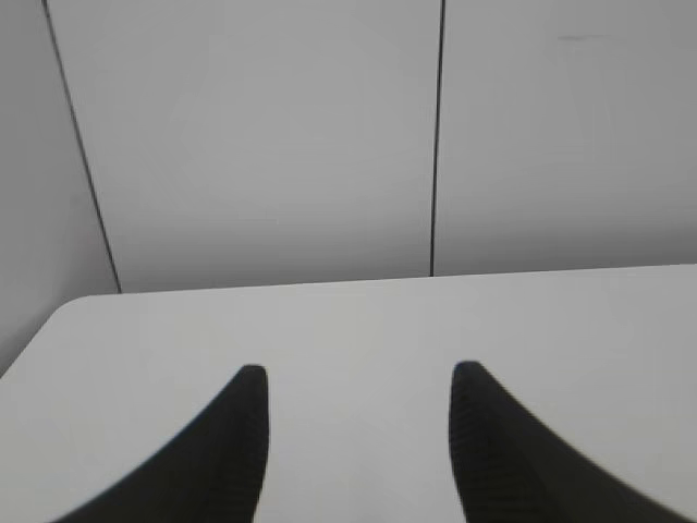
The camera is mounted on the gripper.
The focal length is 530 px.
- Which one is closer to the lens, the point at (653,308) or the point at (59,454), in this image?
= point at (59,454)
- Given the point at (552,317) and the point at (646,435), return the one farther from the camera.
= point at (552,317)
- At what distance from the camera does the point at (546,202) appear? [mm] Number only.
= 602
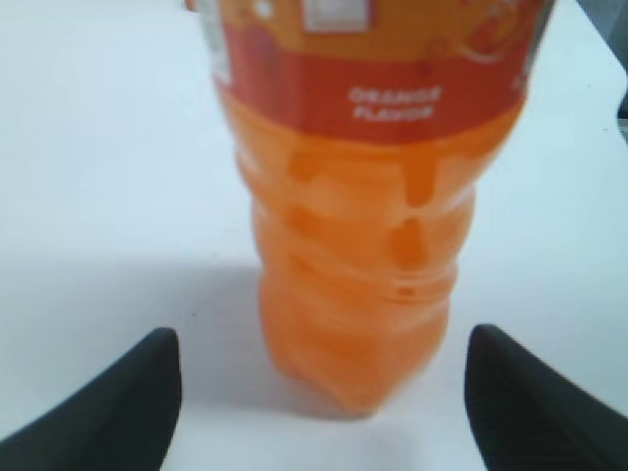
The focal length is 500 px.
- Which one is closer to the lens, the point at (240,412) or the point at (127,261), in this image?
= point at (240,412)
- Given the point at (502,222) and the point at (68,347), return the one farther from the camera.
= point at (502,222)
- At what distance from the camera does the point at (28,244) appear? [mm] Number only.
= 203
